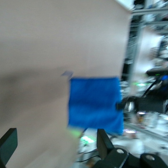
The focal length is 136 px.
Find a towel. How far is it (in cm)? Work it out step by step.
Pixel: (95, 103)
Endpoints: (95, 78), (95, 129)
Apparent span = 129 - 78 = 51 px
Physical span ≈ 14.1 cm
Distance = focal length × physical span / apparent span = 136 × 14.1 / 51 = 37.6 cm
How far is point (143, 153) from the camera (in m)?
0.102
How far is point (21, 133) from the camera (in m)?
0.545
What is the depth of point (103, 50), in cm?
99.6
